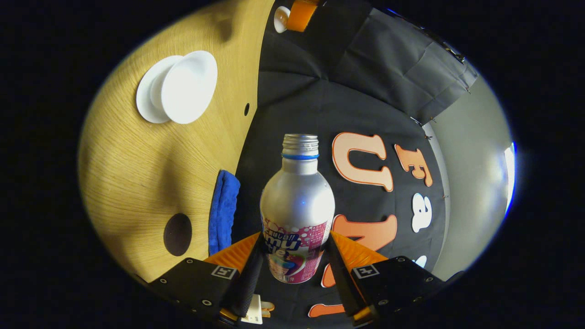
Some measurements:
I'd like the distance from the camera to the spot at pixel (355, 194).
About 49.8 cm
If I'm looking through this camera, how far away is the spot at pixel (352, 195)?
About 49.6 cm
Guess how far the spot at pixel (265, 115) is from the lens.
About 61.8 cm
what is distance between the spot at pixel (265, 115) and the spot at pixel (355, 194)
About 53.1 cm
